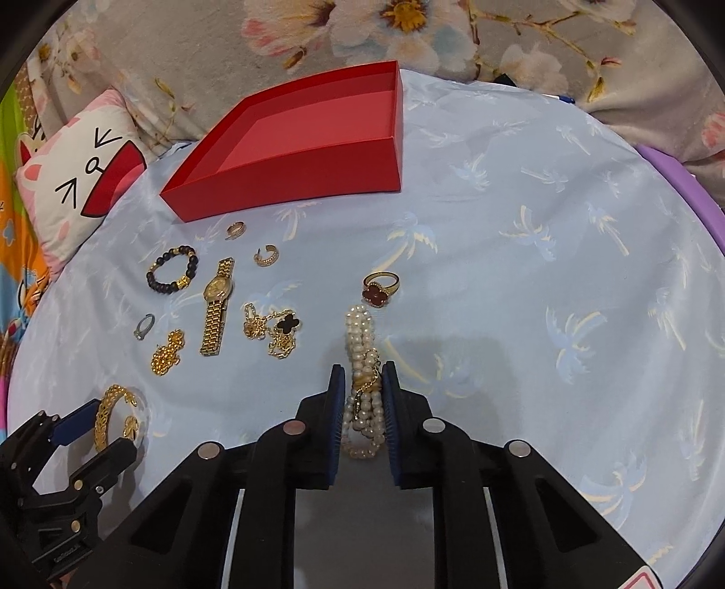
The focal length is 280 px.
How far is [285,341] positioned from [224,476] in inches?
3.61

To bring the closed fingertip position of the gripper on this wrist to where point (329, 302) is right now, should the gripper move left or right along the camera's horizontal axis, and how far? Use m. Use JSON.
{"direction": "left", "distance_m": 0.021}

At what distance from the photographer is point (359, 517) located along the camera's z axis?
9.2 centimetres

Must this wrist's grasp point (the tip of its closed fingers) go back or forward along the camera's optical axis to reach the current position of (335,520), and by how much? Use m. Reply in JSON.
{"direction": "back", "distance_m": 0.038}

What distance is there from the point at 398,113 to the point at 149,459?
1.076ft

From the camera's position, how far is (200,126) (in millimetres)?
439

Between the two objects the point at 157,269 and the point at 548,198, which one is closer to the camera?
the point at 548,198

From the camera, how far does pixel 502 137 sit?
23.1cm

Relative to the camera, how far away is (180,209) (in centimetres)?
23.7

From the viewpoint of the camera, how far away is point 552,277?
0.466ft

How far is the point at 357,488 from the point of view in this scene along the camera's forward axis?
0.327ft

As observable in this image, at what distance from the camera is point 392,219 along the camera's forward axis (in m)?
0.191

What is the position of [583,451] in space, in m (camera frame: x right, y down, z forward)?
(0.100, 0.067, 0.086)

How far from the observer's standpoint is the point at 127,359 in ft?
0.523

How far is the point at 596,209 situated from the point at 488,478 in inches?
9.19

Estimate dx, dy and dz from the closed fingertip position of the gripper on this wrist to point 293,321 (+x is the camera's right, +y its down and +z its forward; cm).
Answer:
(-4.0, -2.7, 2.3)

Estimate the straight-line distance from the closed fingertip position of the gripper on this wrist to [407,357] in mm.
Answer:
23

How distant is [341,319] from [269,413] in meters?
0.063

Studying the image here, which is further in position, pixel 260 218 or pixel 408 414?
pixel 260 218

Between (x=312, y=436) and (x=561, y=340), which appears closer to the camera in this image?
(x=312, y=436)

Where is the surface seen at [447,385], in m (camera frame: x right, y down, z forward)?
(0.038, 0.037, 0.120)

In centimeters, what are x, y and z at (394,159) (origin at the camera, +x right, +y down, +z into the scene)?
(2.1, -10.3, 18.0)

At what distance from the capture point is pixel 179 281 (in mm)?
189

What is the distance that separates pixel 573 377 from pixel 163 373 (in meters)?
0.240

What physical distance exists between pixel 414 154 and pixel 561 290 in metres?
0.184

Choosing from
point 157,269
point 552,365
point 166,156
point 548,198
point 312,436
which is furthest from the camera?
point 166,156

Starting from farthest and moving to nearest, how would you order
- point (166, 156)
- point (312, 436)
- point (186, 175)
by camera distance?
point (166, 156) → point (186, 175) → point (312, 436)
